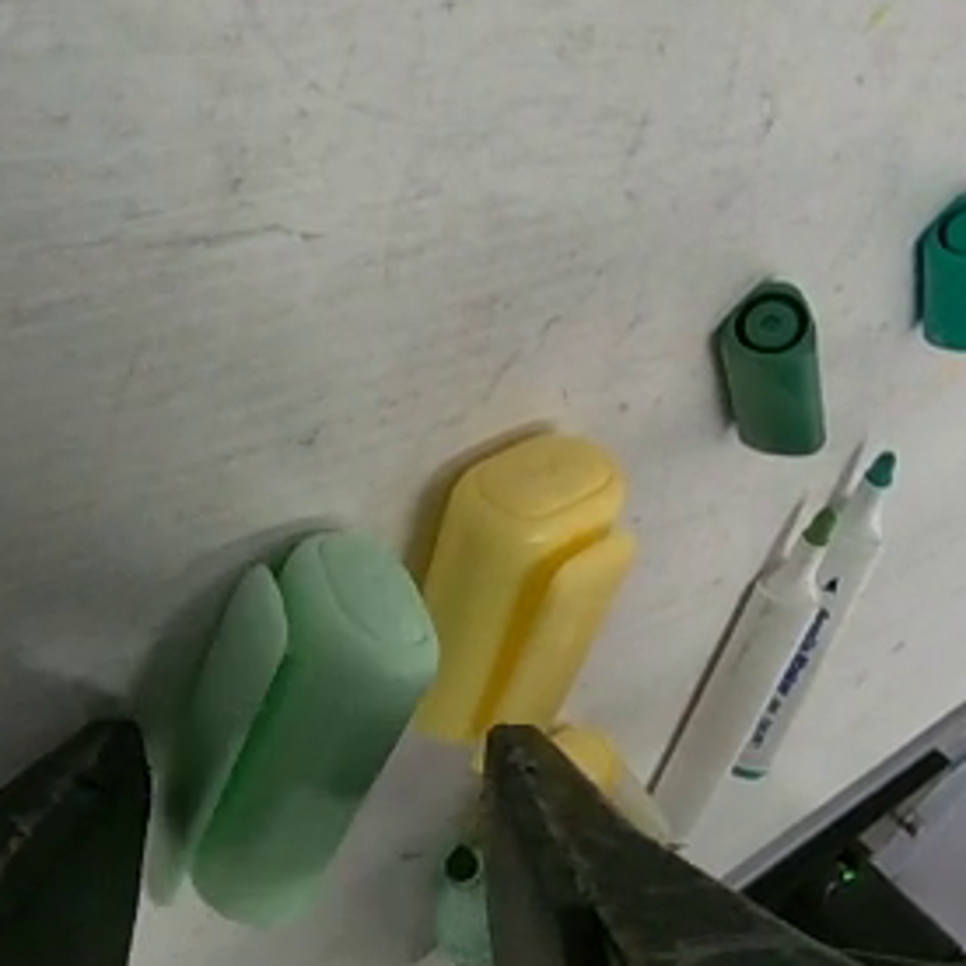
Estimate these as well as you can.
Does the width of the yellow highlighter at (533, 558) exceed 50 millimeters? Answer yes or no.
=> no
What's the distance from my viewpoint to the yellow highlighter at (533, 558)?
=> 15.6 centimeters
